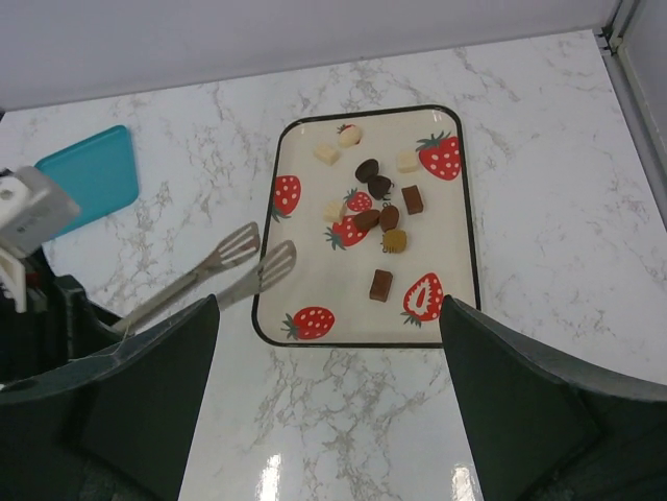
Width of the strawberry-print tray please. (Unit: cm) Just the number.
26.7
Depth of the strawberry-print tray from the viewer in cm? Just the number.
49.5
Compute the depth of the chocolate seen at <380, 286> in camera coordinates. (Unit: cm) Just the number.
47.7
